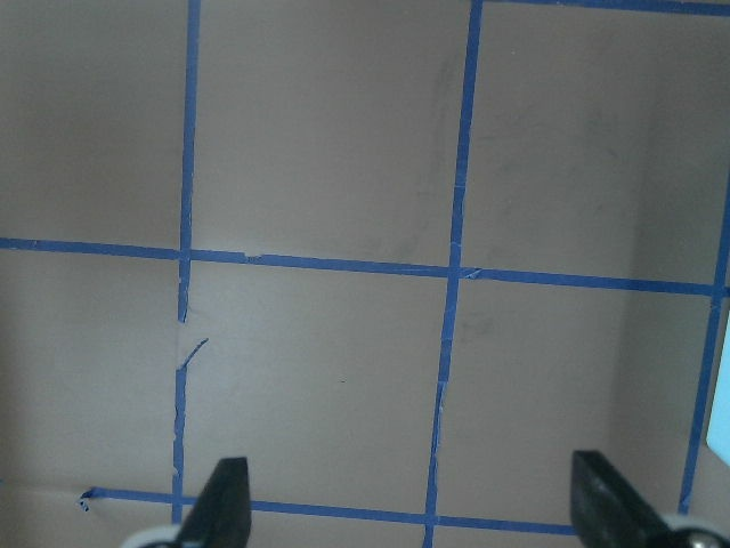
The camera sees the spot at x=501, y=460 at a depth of 50.2 centimetres.
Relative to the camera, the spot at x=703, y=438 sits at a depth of 49.3 centimetres.
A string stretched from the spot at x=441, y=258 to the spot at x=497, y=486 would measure 22.7 centimetres.
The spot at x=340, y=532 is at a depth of 51.7 centimetres.
